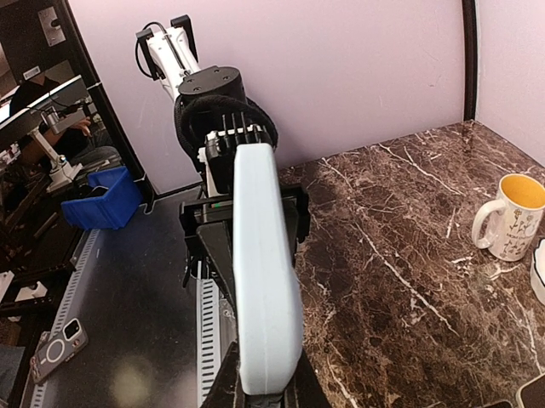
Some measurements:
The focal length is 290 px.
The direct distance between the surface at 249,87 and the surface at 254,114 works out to five hundred sixty-one millimetres.
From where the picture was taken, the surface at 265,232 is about sixty-three millimetres away.
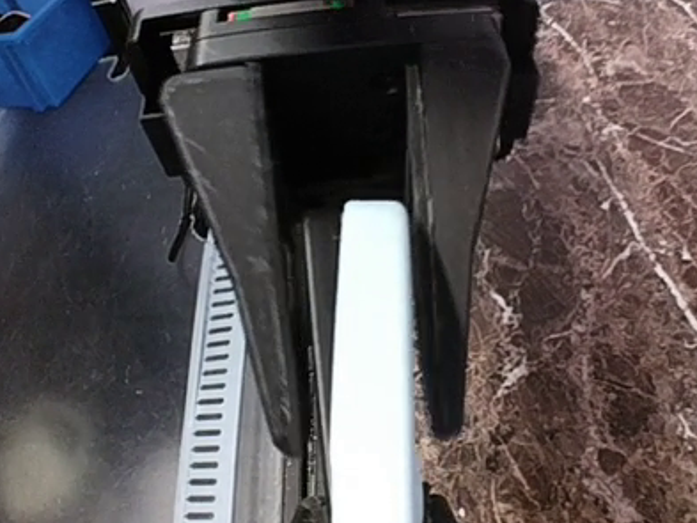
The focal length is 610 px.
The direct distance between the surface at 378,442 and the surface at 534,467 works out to two hundred seventy-three millimetres.
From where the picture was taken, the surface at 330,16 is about one hundred thirty-one millimetres away.
